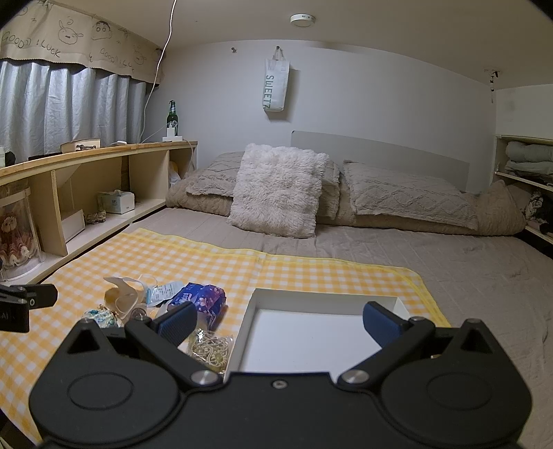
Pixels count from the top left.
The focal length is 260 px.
Please tell me the depth of the point at (178, 237) as seen from the camera. In metres, please.
=> 0.840 m.
What's the distance from my viewpoint to the point at (299, 60)? In metres, please.
=> 1.196 m.
Say whether the point at (163, 239) sits closer to the lens than the point at (200, 180) does.
=> Yes.
